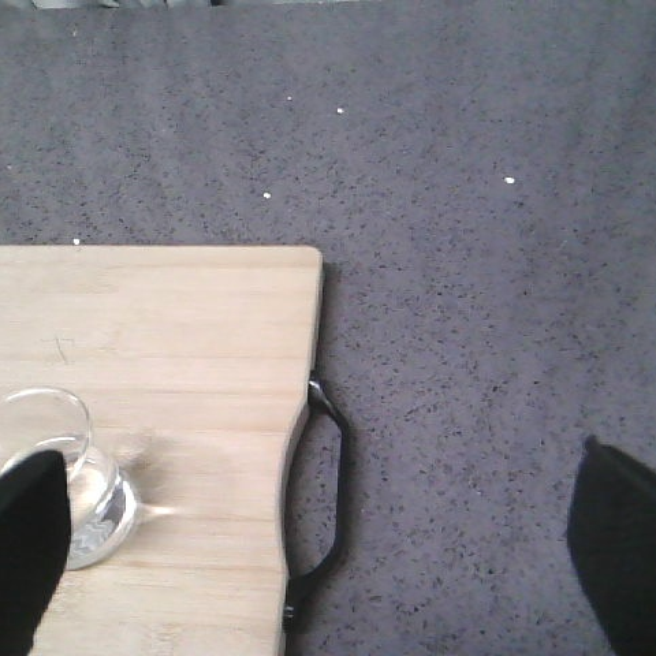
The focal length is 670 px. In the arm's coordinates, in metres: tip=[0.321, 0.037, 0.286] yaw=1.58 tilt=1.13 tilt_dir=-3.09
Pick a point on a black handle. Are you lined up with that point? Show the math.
Black handle: pixel (304, 584)
Where the gripper would land if it went straight down: below the image
Error right in the image ~ -0.029 m
Error up in the image ~ 0.046 m
Image right, in the arm's axes = (cos(yaw), sin(yaw)) = (cos(1.58), sin(1.58)) = (-0.009, 1.000)
Image up, in the arm's axes = (-sin(yaw), cos(yaw)) = (-1.000, -0.009)
Move = error right * image right + error up * image up = -0.029 * (-0.009, 1.000) + 0.046 * (-1.000, -0.009) = (-0.046, -0.029) m
Target = tip + move = (0.321, 0.037) + (-0.046, -0.029) = (0.275, 0.008) m
Length of the move = sqrt((-0.046)**2 + (-0.029)**2) = 0.054 m
Lined up (within 0.02 m)? 0.054 >= 0.02, so no
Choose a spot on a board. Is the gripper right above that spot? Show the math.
Board: pixel (182, 345)
Where the gripper would land if it went straight down: below the image
Error right in the image ~ -0.087 m
Error up in the image ~ 0.162 m
Image right, in the arm's axes = (cos(yaw), sin(yaw)) = (cos(1.58), sin(1.58)) = (-0.009, 1.000)
Image up, in the arm's axes = (-sin(yaw), cos(yaw)) = (-1.000, -0.009)
Move = error right * image right + error up * image up = -0.087 * (-0.009, 1.000) + 0.162 * (-1.000, -0.009) = (-0.161, -0.088) m
Target = tip + move = (0.321, 0.037) + (-0.161, -0.088) = (0.160, -0.051) m
Length of the move = sqrt((-0.161)**2 + (-0.088)**2) = 0.183 m
Lined up (within 0.02 m)? 0.183 >= 0.02, so no
